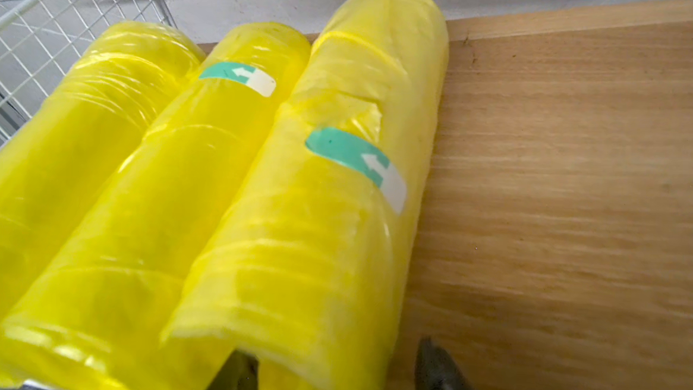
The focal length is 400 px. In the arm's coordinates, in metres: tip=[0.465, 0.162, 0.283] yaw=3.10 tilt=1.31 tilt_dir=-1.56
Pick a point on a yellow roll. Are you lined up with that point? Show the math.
Yellow roll: at (319, 180)
Where the gripper would land, going straight down: (345, 364)
Error right in the picture ≈ 0.001 m
Error up in the picture ≈ 0.024 m
Picture right, in the arm's axes = (cos(yaw), sin(yaw)) = (cos(3.10), sin(3.10)) = (-0.999, 0.042)
Picture up, in the arm's axes = (-sin(yaw), cos(yaw)) = (-0.042, -0.999)
Move = error right · picture right + error up · picture up = 0.001 · (-0.999, 0.042) + 0.024 · (-0.042, -0.999) = (-0.002, -0.024) m
Goal = tip + move = (0.465, 0.162) + (-0.002, -0.024) = (0.463, 0.138) m
Distance to move = √((-0.002)² + (-0.024)²) = 0.024 m
Lined up (within 0.02 m)? 0.024 ≥ 0.02, so no
